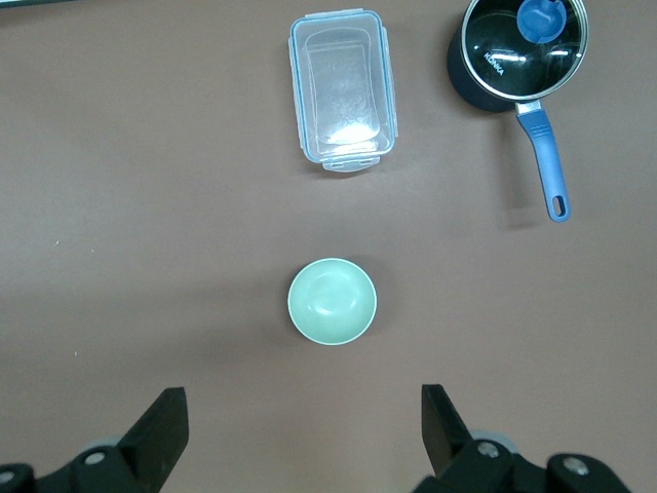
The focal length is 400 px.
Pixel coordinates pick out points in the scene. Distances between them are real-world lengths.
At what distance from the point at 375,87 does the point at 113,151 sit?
1.383 feet

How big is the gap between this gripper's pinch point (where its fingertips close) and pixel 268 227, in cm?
49.2

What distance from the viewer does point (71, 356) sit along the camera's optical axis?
0.658m

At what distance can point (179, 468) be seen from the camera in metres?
0.670

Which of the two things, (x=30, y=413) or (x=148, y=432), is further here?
(x=30, y=413)

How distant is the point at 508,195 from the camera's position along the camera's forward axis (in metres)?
0.630

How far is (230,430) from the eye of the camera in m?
0.665

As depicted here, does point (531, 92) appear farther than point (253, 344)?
No

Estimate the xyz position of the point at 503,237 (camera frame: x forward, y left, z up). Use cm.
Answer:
(63.6, -27.7, 1.7)

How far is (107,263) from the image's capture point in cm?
64.3

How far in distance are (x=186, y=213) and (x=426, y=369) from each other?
0.467 m

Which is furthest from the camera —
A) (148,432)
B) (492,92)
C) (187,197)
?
(187,197)

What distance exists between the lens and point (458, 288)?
2.117 ft

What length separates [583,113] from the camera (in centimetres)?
61.9

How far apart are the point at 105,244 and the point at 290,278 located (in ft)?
1.001

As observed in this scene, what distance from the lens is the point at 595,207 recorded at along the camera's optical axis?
2.070 feet

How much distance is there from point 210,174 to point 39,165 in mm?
277

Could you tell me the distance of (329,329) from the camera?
0.632m

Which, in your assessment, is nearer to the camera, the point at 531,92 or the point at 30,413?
the point at 531,92

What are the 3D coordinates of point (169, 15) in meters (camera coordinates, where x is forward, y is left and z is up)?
(0.610, 0.250, 0.360)

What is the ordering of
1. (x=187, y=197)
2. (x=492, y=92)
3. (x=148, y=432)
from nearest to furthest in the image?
1. (x=148, y=432)
2. (x=492, y=92)
3. (x=187, y=197)

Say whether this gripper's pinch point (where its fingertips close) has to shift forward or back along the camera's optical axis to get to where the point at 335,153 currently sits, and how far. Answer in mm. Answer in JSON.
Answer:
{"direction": "forward", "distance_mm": 415}

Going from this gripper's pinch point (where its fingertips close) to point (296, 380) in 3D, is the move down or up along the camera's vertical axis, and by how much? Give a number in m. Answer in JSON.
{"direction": "down", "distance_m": 0.160}

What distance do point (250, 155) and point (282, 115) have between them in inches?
3.16

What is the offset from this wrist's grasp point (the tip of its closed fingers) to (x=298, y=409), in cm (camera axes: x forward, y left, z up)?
(49.8, 4.4, -21.0)

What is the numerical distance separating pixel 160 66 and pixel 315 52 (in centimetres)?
24.9

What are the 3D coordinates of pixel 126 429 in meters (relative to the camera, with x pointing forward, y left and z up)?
(0.665, 0.345, -0.307)
